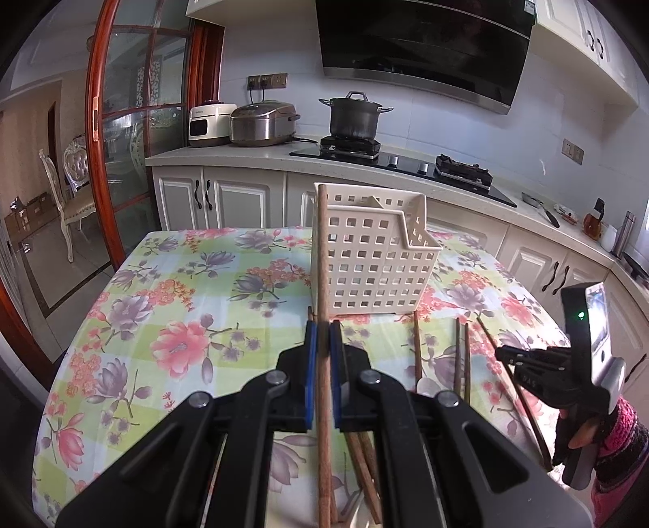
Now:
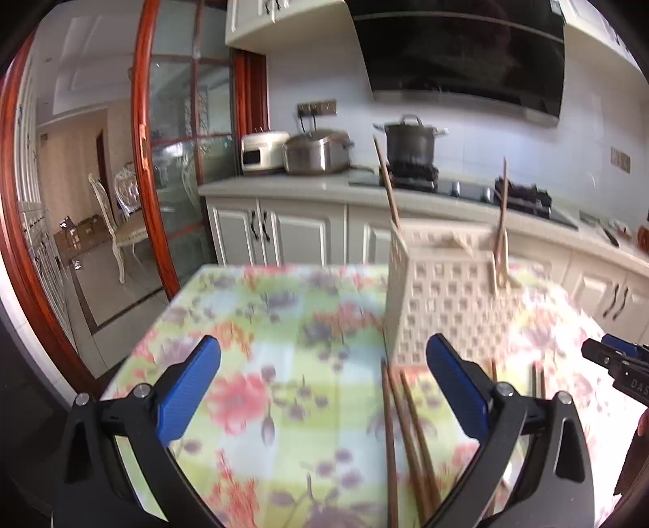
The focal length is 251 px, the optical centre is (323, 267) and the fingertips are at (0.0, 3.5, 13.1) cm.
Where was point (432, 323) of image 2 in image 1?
[349, 273]
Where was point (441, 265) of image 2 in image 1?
[353, 219]
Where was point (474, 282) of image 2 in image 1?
[386, 235]
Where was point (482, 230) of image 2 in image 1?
[405, 194]
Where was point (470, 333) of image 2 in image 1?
[387, 283]
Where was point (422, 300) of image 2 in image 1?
[338, 251]
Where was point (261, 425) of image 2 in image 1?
[201, 366]
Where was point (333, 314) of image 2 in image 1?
[265, 269]
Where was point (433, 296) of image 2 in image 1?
[347, 248]
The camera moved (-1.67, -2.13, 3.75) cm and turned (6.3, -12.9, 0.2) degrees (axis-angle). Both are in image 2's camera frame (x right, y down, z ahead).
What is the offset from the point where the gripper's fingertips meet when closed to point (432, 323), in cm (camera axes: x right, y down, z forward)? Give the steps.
Match in image 1: (349, 273)
Lens distortion: too large to triangulate
Depth ~ 22.3 cm
Right of the camera ~ 10.6 cm
Down from the camera ~ 5.5 cm
From the fingertips = (right, down, depth) - fingertips = (10.6, 5.5, 22.3) - (0.0, 3.5, 13.1) = (10.6, 2.0, 9.2) cm
Between the fingers? no
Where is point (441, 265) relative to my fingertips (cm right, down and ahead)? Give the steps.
Match in image 1: (353, 219)
Lens distortion: too large to triangulate
Depth ~ 19.2 cm
Right of the camera ~ 9.8 cm
Down from the camera ~ -0.2 cm
From the fingertips = (right, down, depth) - fingertips = (9.8, -0.2, 19.2) - (0.0, 3.5, 13.1) = (9.8, -3.7, 6.1) cm
Between the fingers? no
